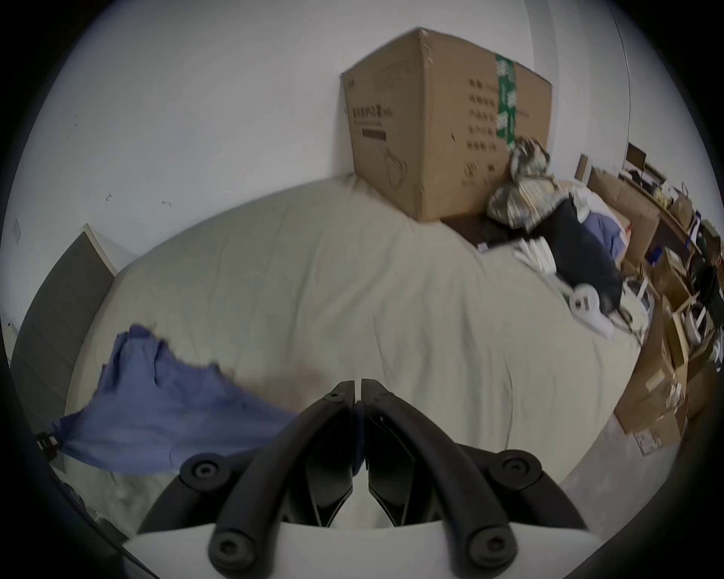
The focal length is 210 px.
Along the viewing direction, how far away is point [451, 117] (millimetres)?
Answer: Somewhere near 345 millimetres.
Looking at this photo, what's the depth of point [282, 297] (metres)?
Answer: 0.382 metres, roughly.
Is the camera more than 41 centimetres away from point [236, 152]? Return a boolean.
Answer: true
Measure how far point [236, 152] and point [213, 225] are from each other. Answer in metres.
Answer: Estimated: 0.336 metres.
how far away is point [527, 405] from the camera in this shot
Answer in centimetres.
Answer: I'd estimate 20.4 centimetres.
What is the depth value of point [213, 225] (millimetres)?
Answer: Around 711 millimetres.
